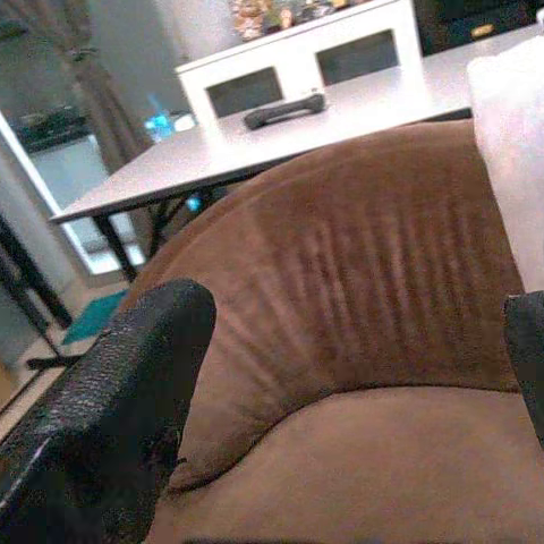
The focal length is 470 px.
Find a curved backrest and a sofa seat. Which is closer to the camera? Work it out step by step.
Curved backrest: pixel (357, 266), depth: about 68.7 cm
Sofa seat: pixel (390, 464), depth: about 61.0 cm
Comparison: 61.0 < 68.7
Closer to the camera: sofa seat
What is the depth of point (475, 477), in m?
0.56
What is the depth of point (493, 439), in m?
0.61
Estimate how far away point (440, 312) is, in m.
0.66
